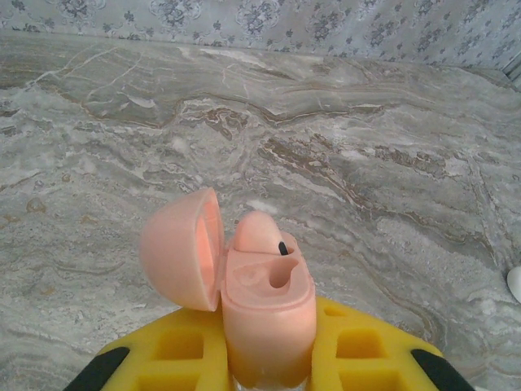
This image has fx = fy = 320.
Which side of the lid located at (181, 246) do I nudge, right or left, so it ends up closer to the middle of the image?
=> Left.
Turning the photo upside down by spinning it 180 degrees, on which side would the lid located at (181, 246) appear, right or left?
=> Right.
